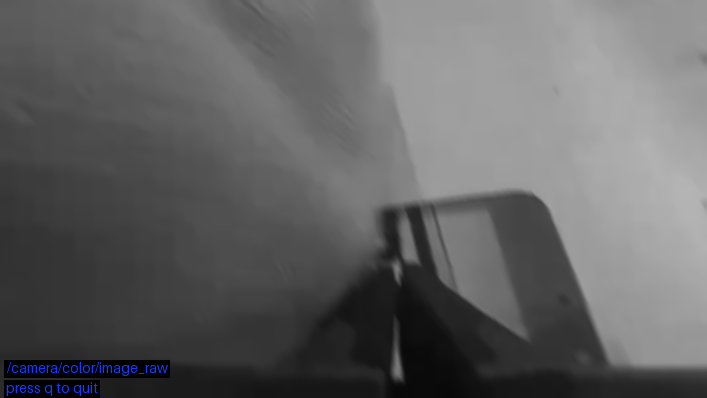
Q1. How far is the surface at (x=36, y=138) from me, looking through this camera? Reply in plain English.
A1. 6.2 centimeters or so.

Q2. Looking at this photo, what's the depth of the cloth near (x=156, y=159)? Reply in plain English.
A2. Roughly 7.1 centimeters from the viewpoint.

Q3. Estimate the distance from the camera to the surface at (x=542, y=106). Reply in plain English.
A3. 15.3 centimeters.

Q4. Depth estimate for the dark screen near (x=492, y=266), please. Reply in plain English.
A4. Looks like 11.7 centimeters.

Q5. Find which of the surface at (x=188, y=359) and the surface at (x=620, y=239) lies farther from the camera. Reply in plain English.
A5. The surface at (x=620, y=239).

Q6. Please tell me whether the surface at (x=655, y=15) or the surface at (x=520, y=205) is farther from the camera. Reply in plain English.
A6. My answer is the surface at (x=655, y=15).

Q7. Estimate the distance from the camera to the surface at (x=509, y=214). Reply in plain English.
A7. Looks like 12.5 centimeters.

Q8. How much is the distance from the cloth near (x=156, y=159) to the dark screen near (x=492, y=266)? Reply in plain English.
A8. It comes to 9.2 centimeters.

